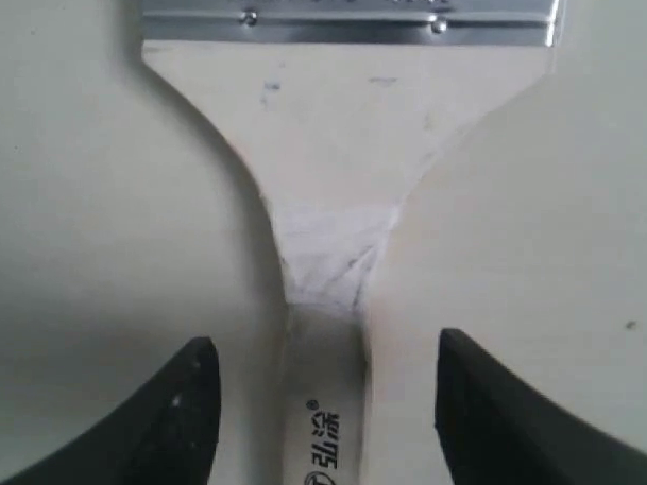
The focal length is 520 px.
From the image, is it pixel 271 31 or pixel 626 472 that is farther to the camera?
pixel 271 31

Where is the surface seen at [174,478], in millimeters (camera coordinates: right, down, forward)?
(-26, 40, 92)

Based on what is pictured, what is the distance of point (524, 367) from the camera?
145 millimetres

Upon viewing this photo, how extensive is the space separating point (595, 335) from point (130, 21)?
0.145 m

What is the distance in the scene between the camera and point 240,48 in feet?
0.393

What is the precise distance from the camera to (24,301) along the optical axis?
162 mm

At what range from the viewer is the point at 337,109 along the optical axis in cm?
12.1

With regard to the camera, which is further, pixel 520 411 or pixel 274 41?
pixel 274 41

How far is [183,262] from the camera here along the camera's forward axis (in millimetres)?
151

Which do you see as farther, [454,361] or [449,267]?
[449,267]

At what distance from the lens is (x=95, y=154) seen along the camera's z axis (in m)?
0.144

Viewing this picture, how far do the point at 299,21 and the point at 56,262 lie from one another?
10.0cm

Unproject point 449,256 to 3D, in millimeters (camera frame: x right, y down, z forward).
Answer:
(33, 4, 137)

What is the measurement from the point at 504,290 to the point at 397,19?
0.239 ft

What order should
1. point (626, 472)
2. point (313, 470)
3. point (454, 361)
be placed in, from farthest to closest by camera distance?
point (313, 470) → point (454, 361) → point (626, 472)

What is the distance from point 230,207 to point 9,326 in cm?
8.4

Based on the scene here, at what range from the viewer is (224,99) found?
0.123 m

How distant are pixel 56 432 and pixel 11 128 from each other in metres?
0.100

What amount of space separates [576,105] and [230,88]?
0.266 feet

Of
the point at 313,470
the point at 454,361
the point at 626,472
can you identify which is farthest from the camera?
the point at 313,470

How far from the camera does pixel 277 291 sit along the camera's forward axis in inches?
5.89

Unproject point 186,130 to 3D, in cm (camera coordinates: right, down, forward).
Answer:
(-3.6, -3.0, 13.8)

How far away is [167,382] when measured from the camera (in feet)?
0.319
